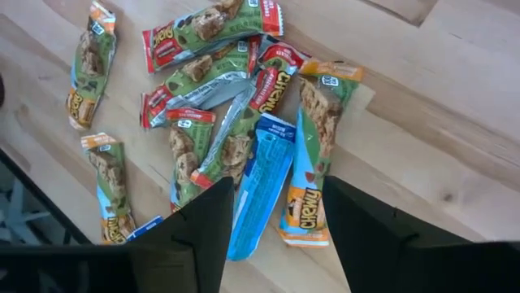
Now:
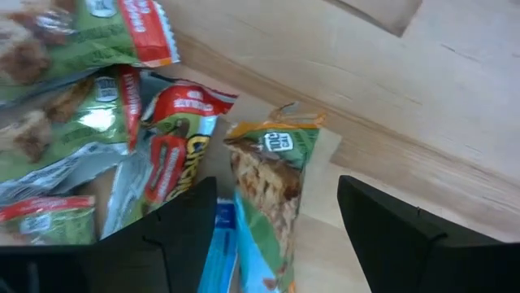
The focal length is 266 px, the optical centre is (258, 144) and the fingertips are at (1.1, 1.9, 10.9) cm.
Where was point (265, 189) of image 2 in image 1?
[317, 105]
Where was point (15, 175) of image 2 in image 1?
[184, 92]
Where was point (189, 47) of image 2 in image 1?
[289, 30]
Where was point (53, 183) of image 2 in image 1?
[200, 100]
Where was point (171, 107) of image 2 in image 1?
[274, 53]
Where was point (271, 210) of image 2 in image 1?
[318, 120]
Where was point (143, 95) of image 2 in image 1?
[260, 49]
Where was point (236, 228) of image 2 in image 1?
[295, 140]
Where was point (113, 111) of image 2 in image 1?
[243, 56]
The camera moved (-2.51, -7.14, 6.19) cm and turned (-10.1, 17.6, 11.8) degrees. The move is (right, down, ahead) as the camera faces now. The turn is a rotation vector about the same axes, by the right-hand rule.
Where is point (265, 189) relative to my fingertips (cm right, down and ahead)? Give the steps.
Same point in image 1: (317, 105)
Lens distortion: small
Without the rotation = (317, 105) rotated by (10.1, -17.6, -11.8) degrees = (221, 53)
Disparity in y = 53 - 189 = -136 px
Pixels from centre = 53 - 144 = -91 px
Depth = (focal length * move down - pixels from centre * move ahead) / disparity = (266 * (-7.14) - (-91) * 6.19) / (-136) = (-1899.24 - (-563.29)) / (-136) = -1335.95 / (-136) = 9.8 cm
Right of the camera = (x - centre x) * depth / focal length = (265 - 258) * 9.8 / 266 = 0.3 cm
Down from the camera = (y - centre y) * depth / focal length = (189 - 144) * 9.8 / 266 = 1.7 cm
From the fingertips = (right, down, depth) - fingertips = (0.3, 1.7, 9.8) - (1.1, 1.9, 10.9) = (-0.8, -0.2, -1.1) cm
Is that point where the fingertips would close? yes
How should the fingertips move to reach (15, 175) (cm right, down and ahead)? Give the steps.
Same point in image 1: (184, 92)
Lens distortion: small
Without the rotation = (184, 92) rotated by (10.1, -17.6, -11.8) degrees = (60, 58)
Disparity in y = 58 - 175 = -117 px
Pixels from centre = 58 - 144 = -86 px
Depth = (focal length * move down - pixels from centre * move ahead) / disparity = (266 * (-7.14) - (-86) * 6.19) / (-117) = (-1899.24 - (-532.34)) / (-117) = -1366.9 / (-117) = 11.7 cm
Right of the camera = (x - centre x) * depth / focal length = (15 - 258) * 11.7 / 266 = -10.7 cm
Down from the camera = (y - centre y) * depth / focal length = (175 - 144) * 11.7 / 266 = 1.4 cm
From the fingertips = (right, down, depth) - fingertips = (-10.7, 1.4, 11.7) - (1.1, 1.9, 10.9) = (-11.8, -0.5, 0.8) cm
Is that point where the fingertips would close? no
